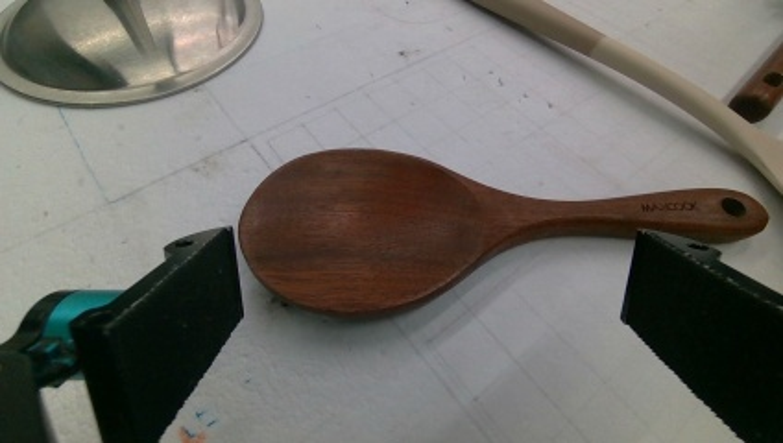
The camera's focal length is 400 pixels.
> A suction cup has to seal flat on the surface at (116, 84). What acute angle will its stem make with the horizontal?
approximately 86 deg
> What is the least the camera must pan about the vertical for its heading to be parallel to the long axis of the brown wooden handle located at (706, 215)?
approximately 83 deg
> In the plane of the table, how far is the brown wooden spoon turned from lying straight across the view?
approximately 3 deg
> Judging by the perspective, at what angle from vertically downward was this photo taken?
approximately 34 deg
